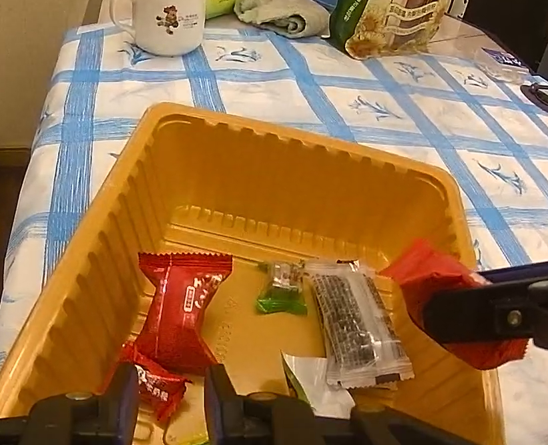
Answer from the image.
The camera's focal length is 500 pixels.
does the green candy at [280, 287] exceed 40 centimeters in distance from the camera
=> No.
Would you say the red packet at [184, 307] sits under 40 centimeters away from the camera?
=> Yes.
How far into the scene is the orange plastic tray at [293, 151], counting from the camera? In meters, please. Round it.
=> 0.32 meters.
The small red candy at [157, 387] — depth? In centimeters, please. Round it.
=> 23 centimeters.
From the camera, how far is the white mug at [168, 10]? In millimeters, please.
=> 475 millimeters.
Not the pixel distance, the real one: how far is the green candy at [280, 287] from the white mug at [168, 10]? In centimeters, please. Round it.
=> 34 centimeters.
